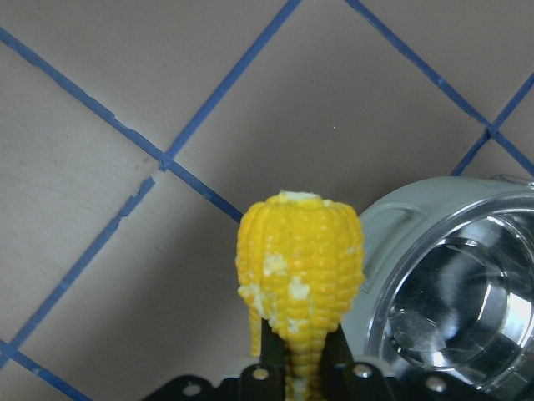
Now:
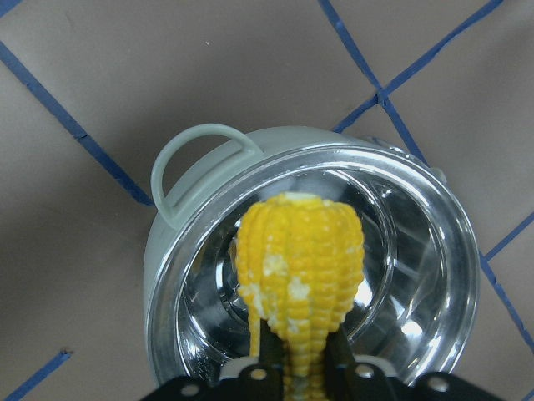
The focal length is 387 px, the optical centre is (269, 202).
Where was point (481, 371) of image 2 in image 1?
out of view
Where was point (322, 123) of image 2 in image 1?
[443, 167]
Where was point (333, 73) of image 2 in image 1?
[444, 123]
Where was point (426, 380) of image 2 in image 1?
on the gripper
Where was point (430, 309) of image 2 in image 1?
out of view
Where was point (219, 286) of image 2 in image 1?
[390, 332]
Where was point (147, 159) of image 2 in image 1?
hidden
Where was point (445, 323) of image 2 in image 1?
out of view
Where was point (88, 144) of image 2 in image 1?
hidden
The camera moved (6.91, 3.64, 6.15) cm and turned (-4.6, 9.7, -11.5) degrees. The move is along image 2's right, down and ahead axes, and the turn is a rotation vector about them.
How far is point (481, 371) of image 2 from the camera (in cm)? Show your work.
Match in image 1: out of view, so can't triangulate
Depth by eye: about 49.9 cm
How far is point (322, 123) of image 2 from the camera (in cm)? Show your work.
Match in image 1: (443, 167)
Lens distortion: small
Without the rotation = (443, 167) rotated by (4.6, -9.7, 11.5) degrees = (377, 166)
Disparity in x = 377 - 322 = 55 px
Pixels from centre = 377 - 269 = 108 px
Depth = (focal length * move right - pixels from centre * move ahead) / disparity = (387 * 6.91 - 108 * 6.15) / 55 = (2674.17 - 664.2) / 55 = 2009.97 / 55 = 36.5 cm
